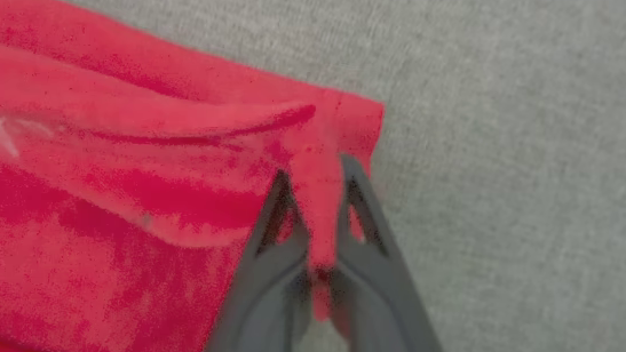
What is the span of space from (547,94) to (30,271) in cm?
15.2

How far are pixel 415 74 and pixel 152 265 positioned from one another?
9.0cm

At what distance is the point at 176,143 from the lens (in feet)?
0.465

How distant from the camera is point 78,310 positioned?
14.9 cm

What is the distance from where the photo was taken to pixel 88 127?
0.140m

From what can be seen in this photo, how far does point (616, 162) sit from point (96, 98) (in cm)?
14.6

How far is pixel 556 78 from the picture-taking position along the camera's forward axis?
0.535 ft

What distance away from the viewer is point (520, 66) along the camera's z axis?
0.162 m

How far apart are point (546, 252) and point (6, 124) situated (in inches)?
5.97

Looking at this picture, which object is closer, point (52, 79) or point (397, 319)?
point (397, 319)

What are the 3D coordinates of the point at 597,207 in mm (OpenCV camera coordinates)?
(82, 9, 162)

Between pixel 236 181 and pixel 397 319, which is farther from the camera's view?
pixel 236 181

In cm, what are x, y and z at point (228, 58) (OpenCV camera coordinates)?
(-2.4, -3.3, 15.7)

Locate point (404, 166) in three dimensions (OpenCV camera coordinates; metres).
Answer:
(0.026, -0.003, 0.159)

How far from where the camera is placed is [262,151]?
0.138m

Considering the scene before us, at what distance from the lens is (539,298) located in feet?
0.527

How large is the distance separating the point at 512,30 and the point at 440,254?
69 mm

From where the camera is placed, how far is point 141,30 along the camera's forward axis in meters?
0.156

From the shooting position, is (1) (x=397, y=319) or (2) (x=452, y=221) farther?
(2) (x=452, y=221)

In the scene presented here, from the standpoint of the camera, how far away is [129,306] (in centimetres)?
14.9
